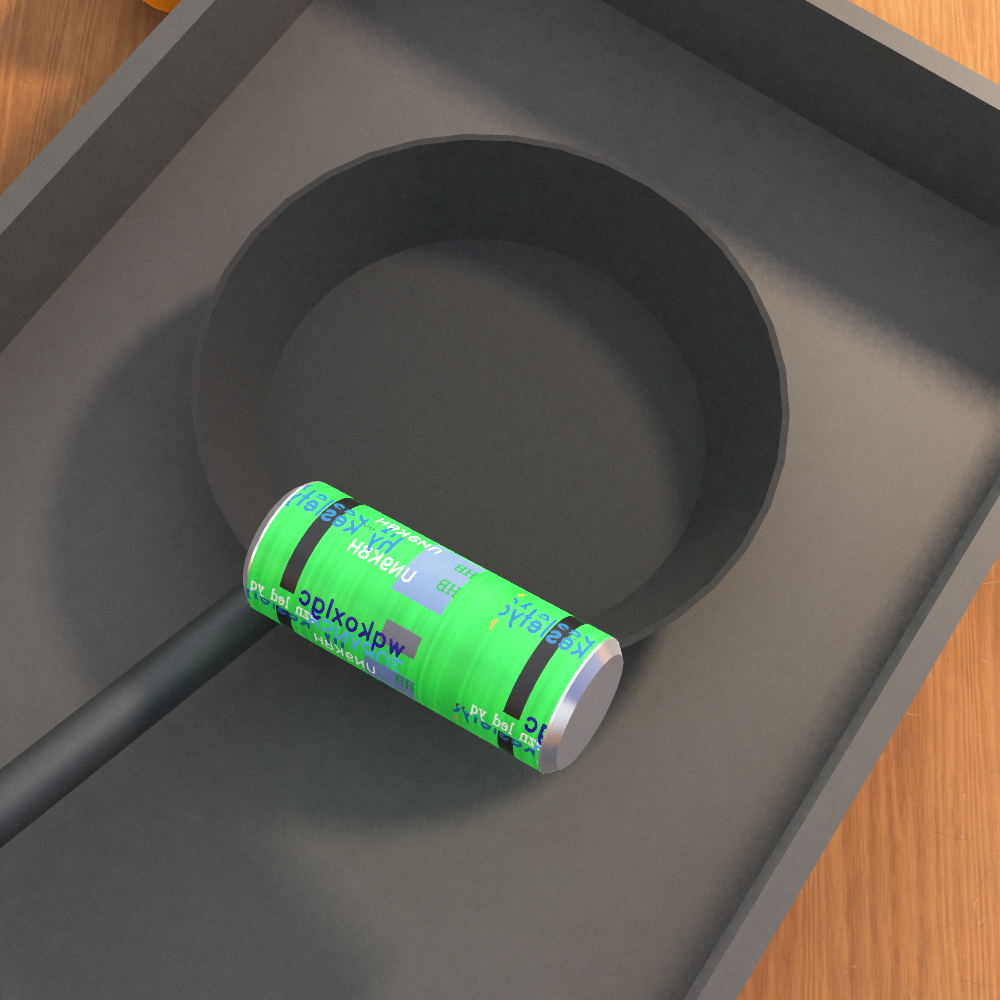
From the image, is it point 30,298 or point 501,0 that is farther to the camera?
point 501,0

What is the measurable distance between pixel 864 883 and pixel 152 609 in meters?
0.301

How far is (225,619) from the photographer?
729 millimetres

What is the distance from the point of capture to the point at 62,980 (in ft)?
2.362

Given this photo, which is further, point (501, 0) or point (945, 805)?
point (501, 0)

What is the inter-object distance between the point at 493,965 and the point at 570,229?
31.5cm

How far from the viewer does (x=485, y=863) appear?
2.459 feet

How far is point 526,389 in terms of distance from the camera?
828 millimetres

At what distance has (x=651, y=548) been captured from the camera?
803 mm

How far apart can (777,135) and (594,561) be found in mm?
232

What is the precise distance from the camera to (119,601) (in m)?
0.780

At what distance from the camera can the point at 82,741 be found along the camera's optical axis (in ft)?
2.273

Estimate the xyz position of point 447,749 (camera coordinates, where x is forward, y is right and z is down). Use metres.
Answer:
(0.766, -0.021, 0.098)

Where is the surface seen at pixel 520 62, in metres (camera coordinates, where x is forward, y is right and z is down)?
(0.900, 0.009, -0.201)

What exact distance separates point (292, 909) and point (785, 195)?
38.6 cm

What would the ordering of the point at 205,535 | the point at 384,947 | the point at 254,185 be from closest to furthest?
the point at 384,947 → the point at 205,535 → the point at 254,185

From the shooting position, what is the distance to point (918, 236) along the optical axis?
879 mm
